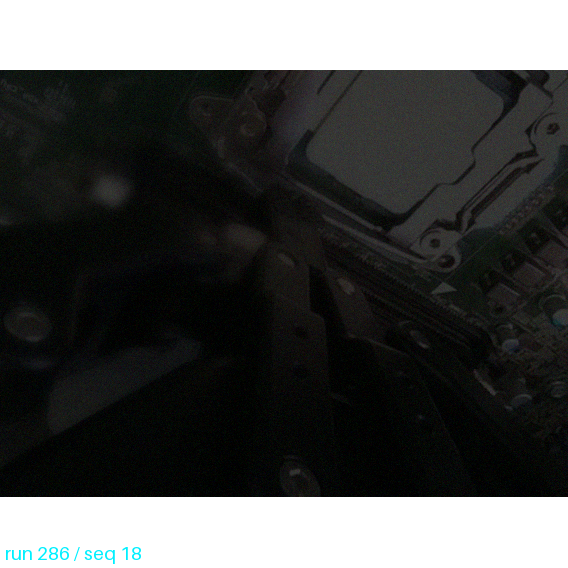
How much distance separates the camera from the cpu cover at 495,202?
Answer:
Depth: 16.5 cm.
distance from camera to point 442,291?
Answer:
About 19.3 cm from the camera.
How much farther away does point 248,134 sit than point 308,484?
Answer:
Around 8.3 cm, I think.
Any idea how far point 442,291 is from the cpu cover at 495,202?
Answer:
Somewhere around 4.0 cm.
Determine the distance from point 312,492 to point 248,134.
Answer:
~10.8 cm
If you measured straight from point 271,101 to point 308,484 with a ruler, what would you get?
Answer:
Roughly 10.8 cm.
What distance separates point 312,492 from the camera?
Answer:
6.4 cm, roughly.
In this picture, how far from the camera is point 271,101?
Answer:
Roughly 14.4 cm from the viewpoint.
